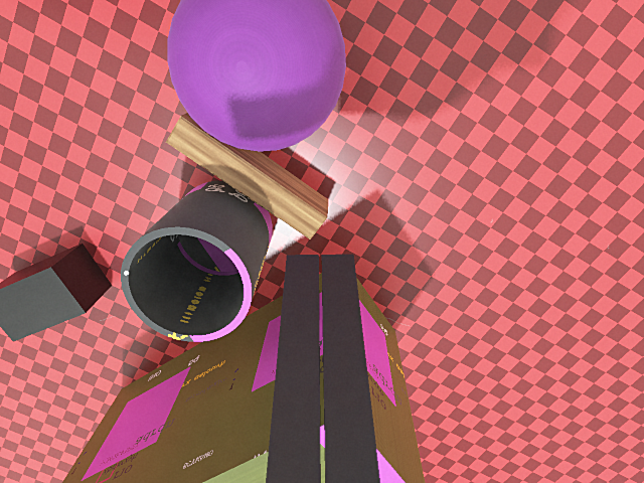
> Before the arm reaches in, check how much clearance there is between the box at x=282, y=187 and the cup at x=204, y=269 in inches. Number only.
0.2
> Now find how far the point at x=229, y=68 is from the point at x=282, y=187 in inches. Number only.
2.6
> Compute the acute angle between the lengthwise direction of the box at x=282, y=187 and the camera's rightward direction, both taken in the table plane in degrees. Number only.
36
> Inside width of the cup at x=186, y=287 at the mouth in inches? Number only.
1.8
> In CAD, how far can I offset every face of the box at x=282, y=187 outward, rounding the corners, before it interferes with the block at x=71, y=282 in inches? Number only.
3.5
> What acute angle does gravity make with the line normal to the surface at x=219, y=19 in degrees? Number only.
24
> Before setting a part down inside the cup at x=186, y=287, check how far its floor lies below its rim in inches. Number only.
2.2
